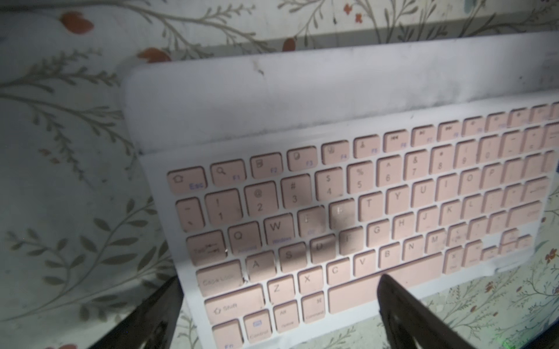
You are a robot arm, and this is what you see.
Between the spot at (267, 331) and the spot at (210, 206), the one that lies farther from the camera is the spot at (267, 331).
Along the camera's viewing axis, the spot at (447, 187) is 113 millimetres out.
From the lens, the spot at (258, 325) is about 102 millimetres away.
